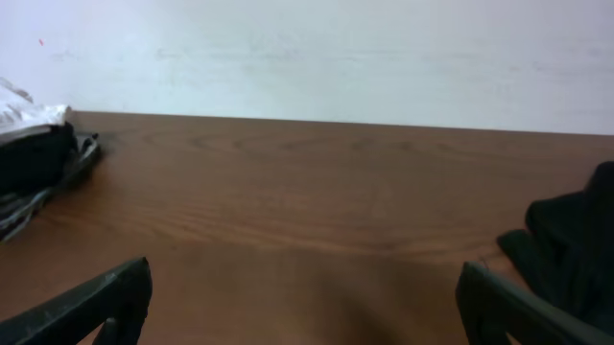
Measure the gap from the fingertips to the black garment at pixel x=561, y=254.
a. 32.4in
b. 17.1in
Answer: b
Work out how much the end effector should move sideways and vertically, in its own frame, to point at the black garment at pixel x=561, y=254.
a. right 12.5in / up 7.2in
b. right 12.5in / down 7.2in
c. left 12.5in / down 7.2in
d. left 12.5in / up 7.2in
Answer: b
